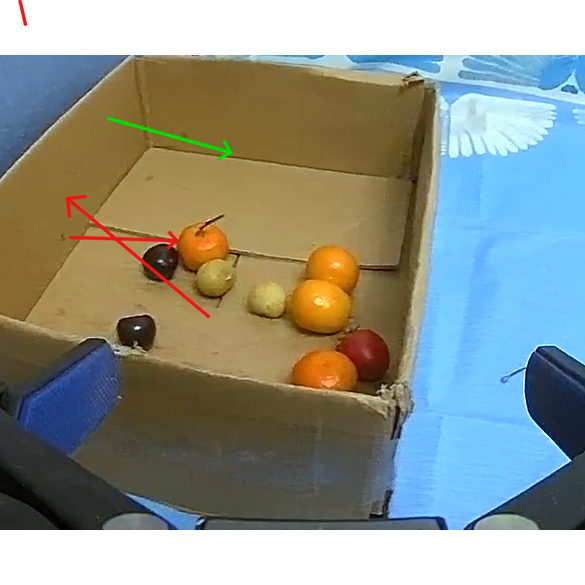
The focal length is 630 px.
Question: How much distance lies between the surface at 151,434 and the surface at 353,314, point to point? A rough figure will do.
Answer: 18cm

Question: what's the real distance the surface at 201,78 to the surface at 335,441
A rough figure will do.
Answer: 39cm

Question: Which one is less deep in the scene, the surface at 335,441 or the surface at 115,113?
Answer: the surface at 335,441

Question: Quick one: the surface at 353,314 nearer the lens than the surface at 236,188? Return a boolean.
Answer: true

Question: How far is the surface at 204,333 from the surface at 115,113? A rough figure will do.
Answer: 23cm

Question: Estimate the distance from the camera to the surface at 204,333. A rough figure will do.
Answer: 44cm

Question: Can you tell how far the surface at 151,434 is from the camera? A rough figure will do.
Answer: 33cm

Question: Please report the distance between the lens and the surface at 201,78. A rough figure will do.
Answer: 55cm

